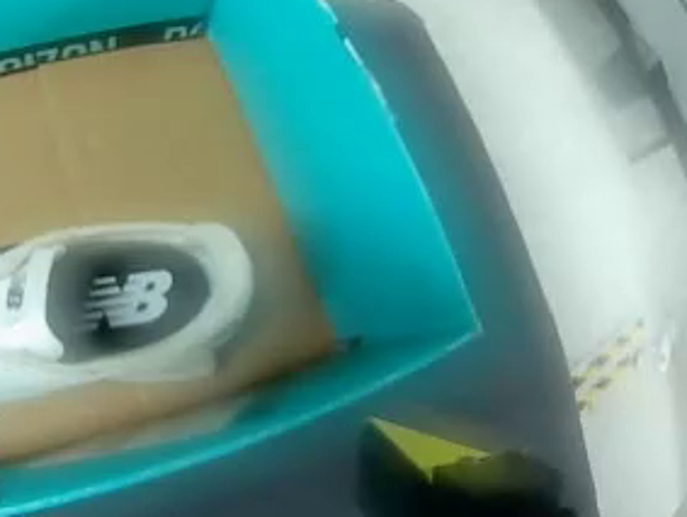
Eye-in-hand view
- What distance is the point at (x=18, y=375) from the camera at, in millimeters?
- About 191 mm from the camera.
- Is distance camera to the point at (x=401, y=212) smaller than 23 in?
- yes
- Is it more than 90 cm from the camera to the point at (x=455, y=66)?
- yes
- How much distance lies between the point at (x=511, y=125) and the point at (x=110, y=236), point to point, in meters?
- 1.670 m or so.
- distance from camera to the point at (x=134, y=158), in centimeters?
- Roughly 33.4 cm from the viewpoint.
